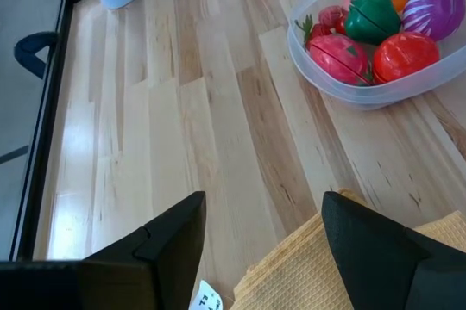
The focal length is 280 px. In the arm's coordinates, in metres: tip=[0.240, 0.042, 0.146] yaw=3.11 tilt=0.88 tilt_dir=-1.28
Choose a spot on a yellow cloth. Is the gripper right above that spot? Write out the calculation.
Yellow cloth: pixel (292, 281)
Spot straight below the gripper: (315, 251)
Gap right in the image ≈ -0.020 m
Gap up in the image ≈ -0.021 m
Image right, in the arm's axes = (cos(yaw), sin(yaw)) = (cos(3.11), sin(3.11)) = (-1.000, 0.032)
Image up, in the arm's axes = (-sin(yaw), cos(yaw)) = (-0.032, -1.000)
Move = gap right · image right + gap up · image up = -0.020 · (-1.000, 0.032) + (-0.021) · (-0.032, -1.000) = (0.021, 0.020) m
New position = tip + move = (0.240, 0.042) + (0.021, 0.020) = (0.261, 0.062) m
Length of the move = √(0.021² + 0.020²) = 0.029 m
Lined up (within 0.02 m)? 0.029 ≥ 0.02, so no
